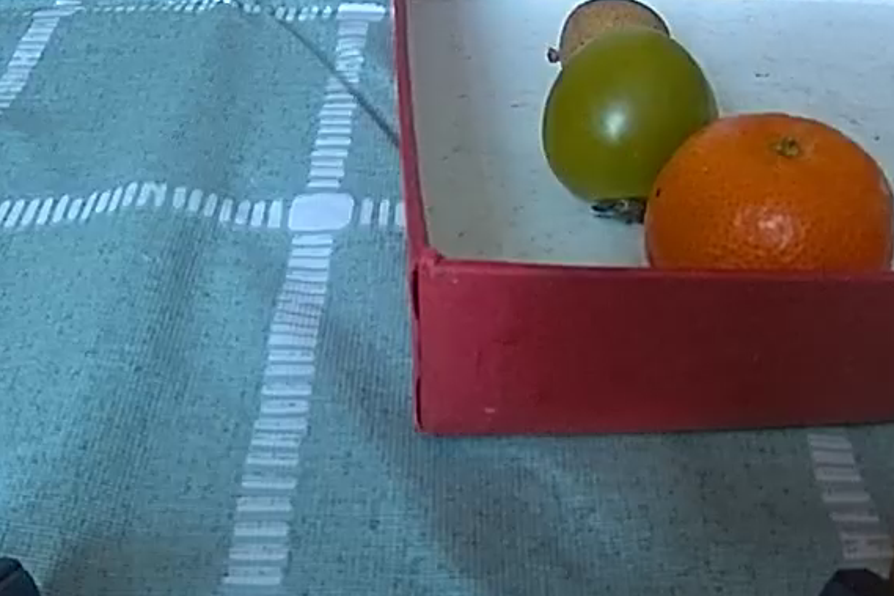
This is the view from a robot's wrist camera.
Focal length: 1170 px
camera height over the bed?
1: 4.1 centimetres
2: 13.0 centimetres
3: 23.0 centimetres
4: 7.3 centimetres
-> 2
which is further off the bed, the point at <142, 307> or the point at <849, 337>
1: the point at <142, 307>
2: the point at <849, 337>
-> 2
